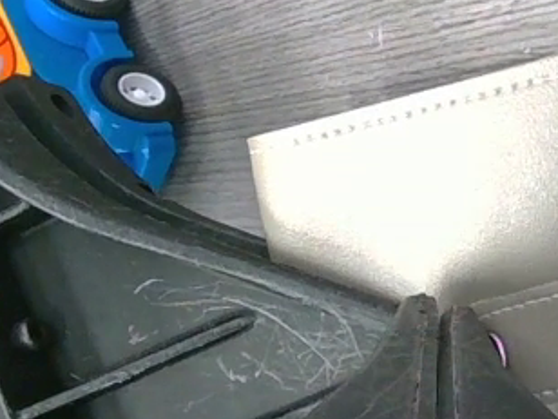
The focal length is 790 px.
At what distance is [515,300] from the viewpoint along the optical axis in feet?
0.45

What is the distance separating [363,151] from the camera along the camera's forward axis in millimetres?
155

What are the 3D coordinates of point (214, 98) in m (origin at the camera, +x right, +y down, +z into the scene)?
(-0.019, -0.035, 0.264)

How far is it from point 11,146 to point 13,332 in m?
0.04

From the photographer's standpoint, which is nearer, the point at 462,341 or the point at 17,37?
the point at 462,341

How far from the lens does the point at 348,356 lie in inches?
6.07

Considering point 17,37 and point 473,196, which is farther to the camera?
point 17,37

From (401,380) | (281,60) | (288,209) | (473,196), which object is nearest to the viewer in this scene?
(401,380)

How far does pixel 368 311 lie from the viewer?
0.15 meters

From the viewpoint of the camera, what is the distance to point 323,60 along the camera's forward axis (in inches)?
8.43

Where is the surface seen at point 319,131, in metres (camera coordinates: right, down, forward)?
(0.009, -0.015, 0.159)

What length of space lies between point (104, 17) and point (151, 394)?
0.544 ft

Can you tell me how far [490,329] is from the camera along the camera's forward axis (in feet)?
0.45

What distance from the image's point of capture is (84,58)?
29.1cm

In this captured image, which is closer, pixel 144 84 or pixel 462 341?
pixel 462 341

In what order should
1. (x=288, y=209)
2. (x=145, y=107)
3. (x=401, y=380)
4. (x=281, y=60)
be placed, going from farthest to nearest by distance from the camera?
(x=145, y=107) → (x=281, y=60) → (x=288, y=209) → (x=401, y=380)

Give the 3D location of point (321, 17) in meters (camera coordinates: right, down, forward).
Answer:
(0.012, -0.051, 0.211)

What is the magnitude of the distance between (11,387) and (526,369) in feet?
0.33

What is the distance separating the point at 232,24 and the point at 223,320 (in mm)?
115

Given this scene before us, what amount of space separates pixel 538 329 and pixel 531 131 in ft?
0.12

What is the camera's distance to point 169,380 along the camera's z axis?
16.8cm

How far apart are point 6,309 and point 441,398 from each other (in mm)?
107

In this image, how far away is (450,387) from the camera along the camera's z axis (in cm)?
10.0
